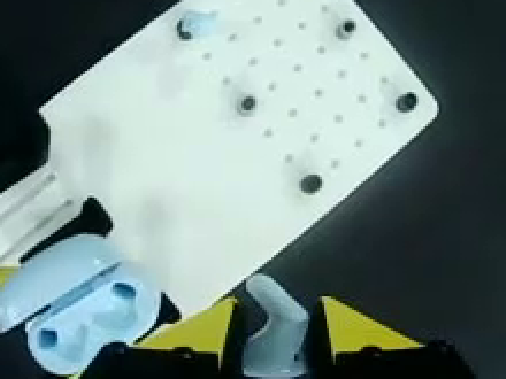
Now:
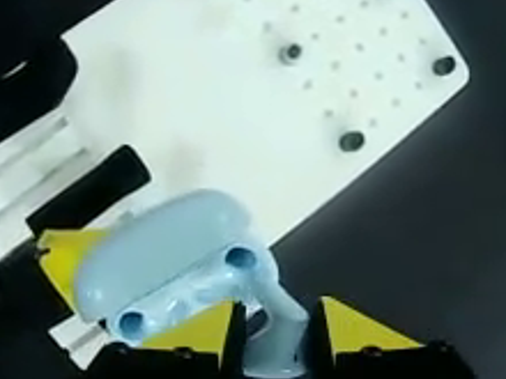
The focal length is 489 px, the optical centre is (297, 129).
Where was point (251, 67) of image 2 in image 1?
[213, 120]
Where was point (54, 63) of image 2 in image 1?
[34, 129]
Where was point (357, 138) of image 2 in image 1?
[316, 181]
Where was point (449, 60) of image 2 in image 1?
[411, 97]
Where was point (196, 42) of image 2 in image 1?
[161, 101]
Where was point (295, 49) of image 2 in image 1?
[249, 101]
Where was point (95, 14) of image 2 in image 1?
[72, 84]
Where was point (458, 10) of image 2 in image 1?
[424, 43]
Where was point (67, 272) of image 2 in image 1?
out of view
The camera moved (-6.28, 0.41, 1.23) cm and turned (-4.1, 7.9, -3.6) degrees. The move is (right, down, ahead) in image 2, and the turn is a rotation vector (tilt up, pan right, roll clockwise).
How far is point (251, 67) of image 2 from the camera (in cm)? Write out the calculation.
Match in image 1: (213, 120)
Lens distortion: small
With the camera's turn undone = (213, 120) rotated by (4.1, -7.9, 3.6) degrees = (143, 76)
Disparity in x = 143 - 251 = -108 px
Pixels from centre = 143 - 297 = -154 px
Depth = (focal length * move right - pixels from centre * move ahead) / disparity = (489 * (-6.28) - (-154) * 1.23) / (-108) = (-3070.92 - (-189.42)) / (-108) = -2881.5 / (-108) = 26.7 cm
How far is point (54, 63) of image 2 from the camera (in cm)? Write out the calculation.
Match in image 1: (34, 129)
Lens distortion: too large to triangulate
Estimated depth ~ 20.4 cm
